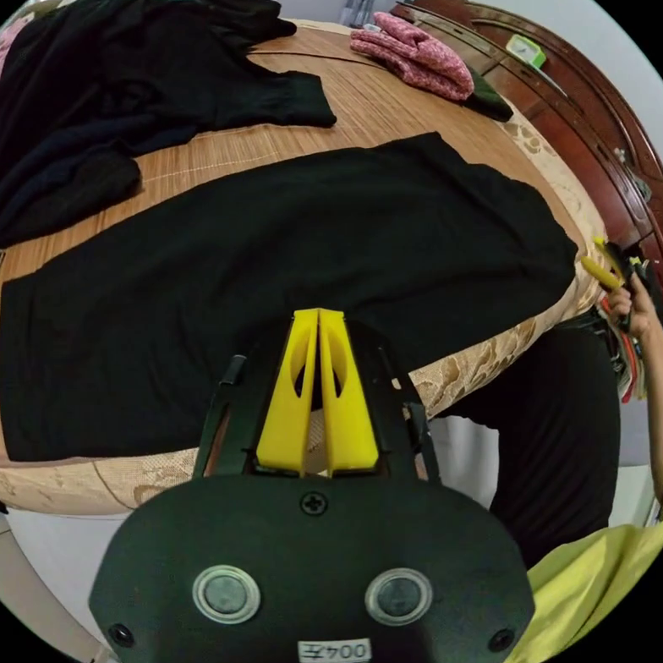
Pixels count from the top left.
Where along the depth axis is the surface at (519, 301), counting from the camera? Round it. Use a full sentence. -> Seen from the camera, the surface at (519, 301) lies at a depth of 9 inches.
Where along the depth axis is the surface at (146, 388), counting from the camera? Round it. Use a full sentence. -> Seen from the camera, the surface at (146, 388) lies at a depth of 5 inches.
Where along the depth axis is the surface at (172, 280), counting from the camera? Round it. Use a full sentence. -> Seen from the camera, the surface at (172, 280) lies at a depth of 6 inches.
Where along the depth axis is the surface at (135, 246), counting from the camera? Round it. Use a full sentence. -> Seen from the camera, the surface at (135, 246) lies at a depth of 6 inches.
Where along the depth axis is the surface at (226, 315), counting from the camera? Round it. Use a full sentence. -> Seen from the camera, the surface at (226, 315) lies at a depth of 6 inches.
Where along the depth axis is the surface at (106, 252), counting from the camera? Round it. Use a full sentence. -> Seen from the camera, the surface at (106, 252) lies at a depth of 5 inches.
